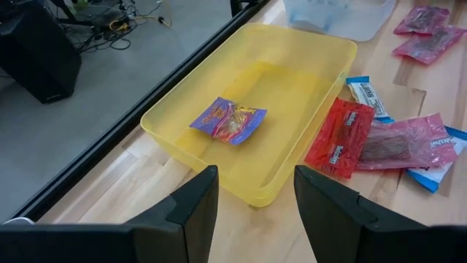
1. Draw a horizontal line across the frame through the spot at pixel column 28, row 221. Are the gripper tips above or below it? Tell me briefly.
In the frame, the gripper tips are above the spot at pixel column 28, row 221.
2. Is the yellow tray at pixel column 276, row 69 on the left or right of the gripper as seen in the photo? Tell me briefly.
Looks like right.
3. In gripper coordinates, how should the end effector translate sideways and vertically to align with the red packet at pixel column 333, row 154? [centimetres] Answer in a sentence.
Move the gripper 10 cm to the right and 6 cm down.
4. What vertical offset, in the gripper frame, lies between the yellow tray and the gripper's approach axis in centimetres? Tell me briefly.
Roughly 2 cm up.
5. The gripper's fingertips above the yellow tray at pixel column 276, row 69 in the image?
No.
